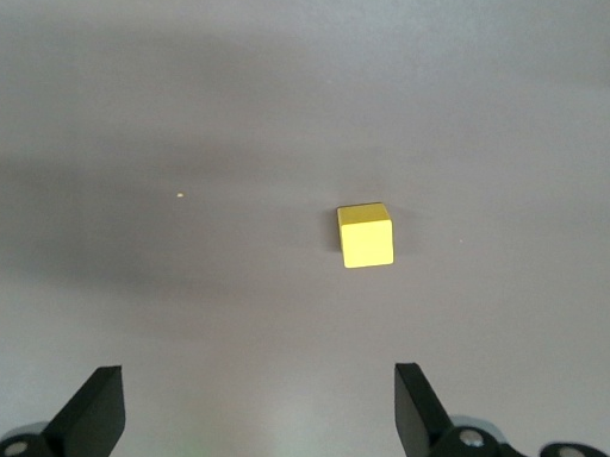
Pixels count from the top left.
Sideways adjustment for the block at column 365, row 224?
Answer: That's 8.7 cm to the right.
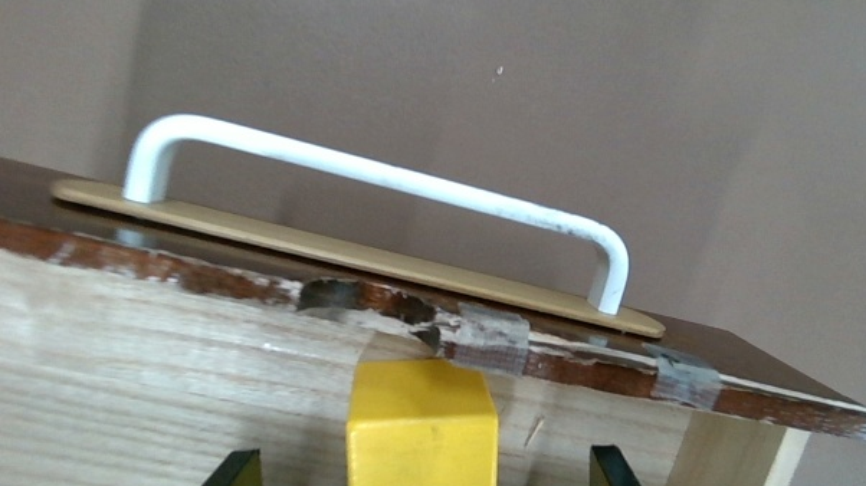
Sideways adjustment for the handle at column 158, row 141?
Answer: That's 8.1 cm to the left.
